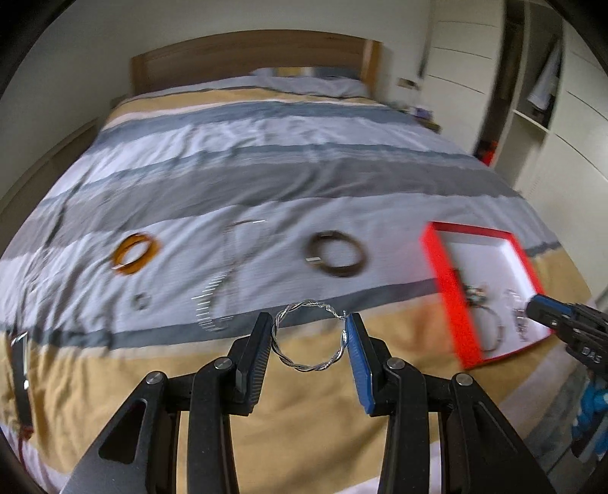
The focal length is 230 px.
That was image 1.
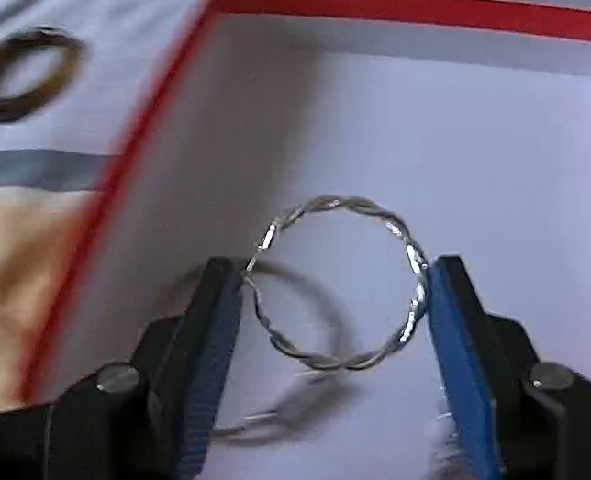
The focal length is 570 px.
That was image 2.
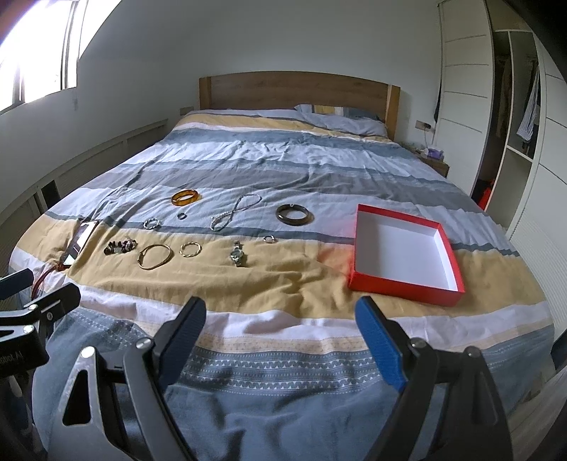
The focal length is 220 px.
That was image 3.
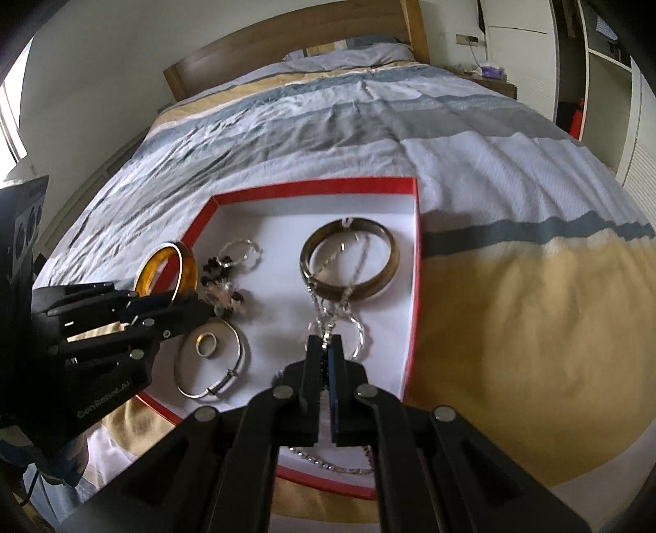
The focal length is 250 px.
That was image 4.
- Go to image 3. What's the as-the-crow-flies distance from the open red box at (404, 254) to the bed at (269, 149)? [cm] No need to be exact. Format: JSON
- {"answer_cm": 76}
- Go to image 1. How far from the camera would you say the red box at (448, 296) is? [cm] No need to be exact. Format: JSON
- {"answer_cm": 25}
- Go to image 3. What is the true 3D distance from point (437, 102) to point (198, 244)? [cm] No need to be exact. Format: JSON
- {"answer_cm": 241}
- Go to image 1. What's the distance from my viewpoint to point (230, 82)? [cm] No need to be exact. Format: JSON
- {"answer_cm": 105}
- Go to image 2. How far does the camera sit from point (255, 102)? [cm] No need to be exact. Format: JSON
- {"answer_cm": 26}
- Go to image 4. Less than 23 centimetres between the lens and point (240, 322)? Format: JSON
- {"answer": true}
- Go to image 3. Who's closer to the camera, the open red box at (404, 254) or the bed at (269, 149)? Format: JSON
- {"answer": "open red box"}
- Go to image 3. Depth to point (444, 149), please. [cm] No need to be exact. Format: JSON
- {"answer_cm": 151}
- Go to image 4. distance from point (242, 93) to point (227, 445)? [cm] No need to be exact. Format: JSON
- {"answer_cm": 145}
